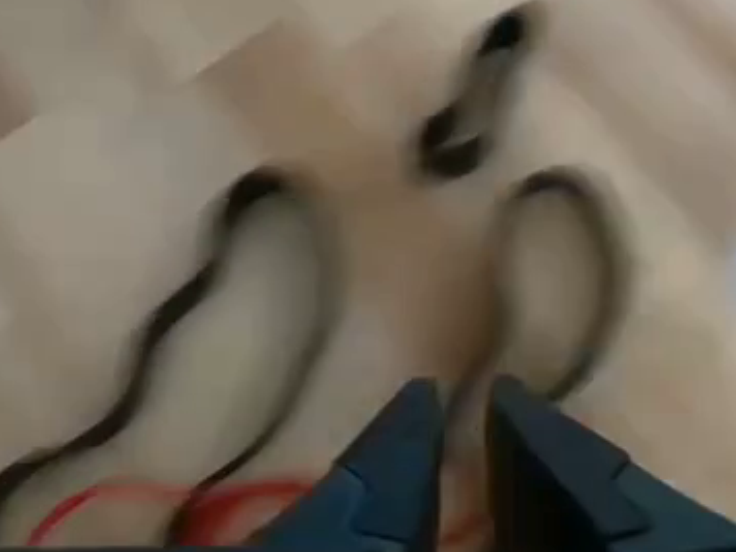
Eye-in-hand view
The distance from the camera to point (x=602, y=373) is 192 mm.
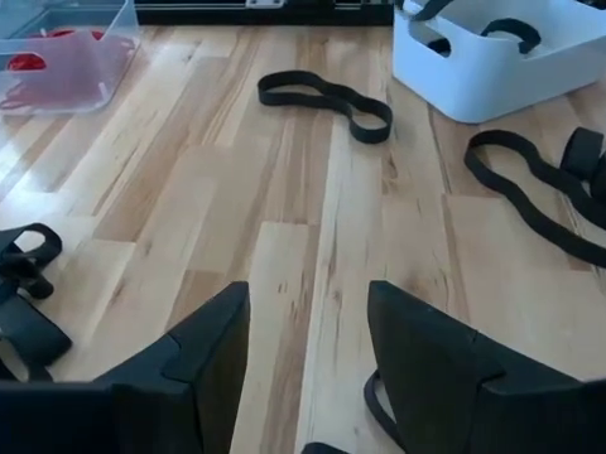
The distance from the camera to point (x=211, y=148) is 364 mm.
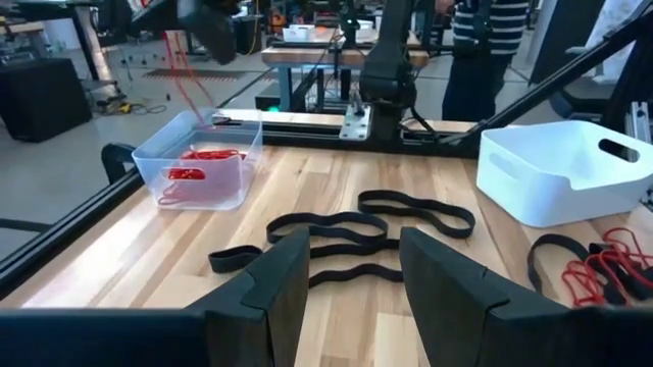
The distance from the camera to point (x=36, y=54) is 2936 mm.
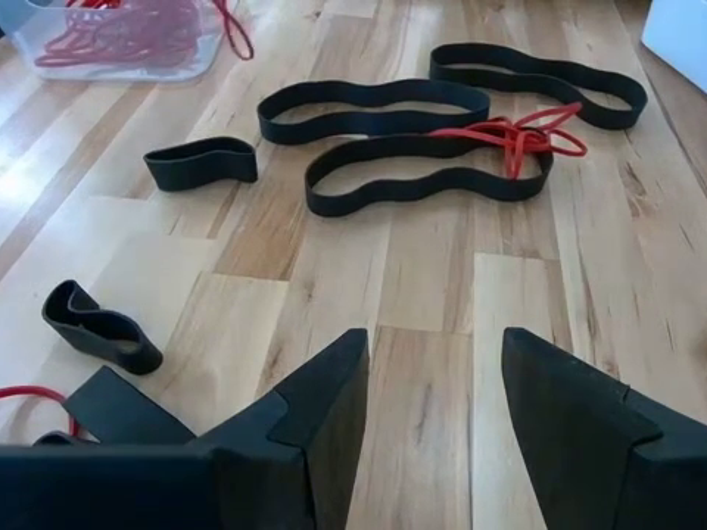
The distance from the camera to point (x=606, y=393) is 69 mm.
